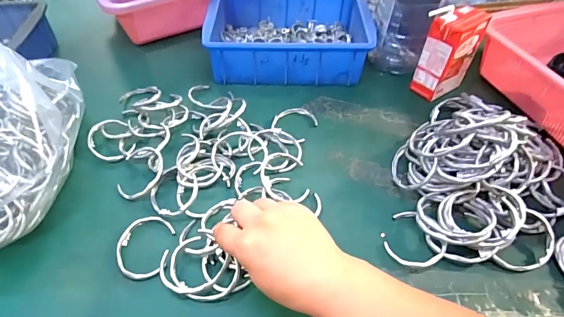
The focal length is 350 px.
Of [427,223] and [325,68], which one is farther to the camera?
[325,68]

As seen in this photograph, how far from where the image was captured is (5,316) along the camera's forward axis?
29.6cm

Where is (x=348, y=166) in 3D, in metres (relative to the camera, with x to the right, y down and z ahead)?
(0.080, 0.011, 0.428)

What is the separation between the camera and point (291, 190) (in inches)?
15.64

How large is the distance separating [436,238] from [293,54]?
11.80 inches

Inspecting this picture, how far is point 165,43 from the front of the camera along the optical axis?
598 millimetres

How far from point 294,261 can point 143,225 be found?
0.187 m

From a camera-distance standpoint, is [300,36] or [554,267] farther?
[300,36]

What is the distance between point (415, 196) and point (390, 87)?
202 mm

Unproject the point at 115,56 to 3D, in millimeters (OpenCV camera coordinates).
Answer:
(-287, -176, 578)

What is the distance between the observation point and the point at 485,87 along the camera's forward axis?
1.742ft

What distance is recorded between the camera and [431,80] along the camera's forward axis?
494 mm

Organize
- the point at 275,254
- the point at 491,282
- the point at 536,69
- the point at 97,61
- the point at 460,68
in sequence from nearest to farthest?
the point at 275,254
the point at 491,282
the point at 536,69
the point at 460,68
the point at 97,61

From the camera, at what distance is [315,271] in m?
0.253

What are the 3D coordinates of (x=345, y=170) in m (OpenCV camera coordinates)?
(0.076, 0.015, 0.424)

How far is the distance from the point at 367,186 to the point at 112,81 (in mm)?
415

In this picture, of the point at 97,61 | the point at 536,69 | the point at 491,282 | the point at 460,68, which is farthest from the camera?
the point at 97,61

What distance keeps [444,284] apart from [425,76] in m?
0.289

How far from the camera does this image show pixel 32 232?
347 mm

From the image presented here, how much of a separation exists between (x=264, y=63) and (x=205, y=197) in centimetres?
22.7

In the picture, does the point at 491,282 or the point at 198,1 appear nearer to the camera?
the point at 491,282

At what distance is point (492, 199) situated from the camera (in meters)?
0.379

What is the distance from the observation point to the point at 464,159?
0.381m
